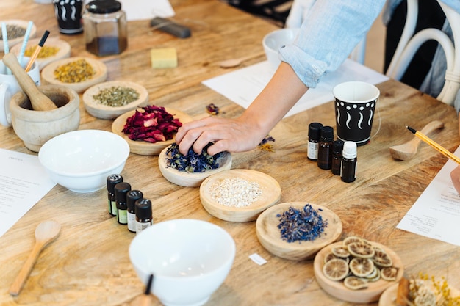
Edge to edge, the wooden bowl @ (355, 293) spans 0.1 m.
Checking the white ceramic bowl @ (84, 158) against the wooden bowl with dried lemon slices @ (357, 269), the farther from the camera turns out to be the white ceramic bowl.
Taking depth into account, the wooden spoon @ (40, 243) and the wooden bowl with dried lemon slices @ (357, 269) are 0.4 m apart.
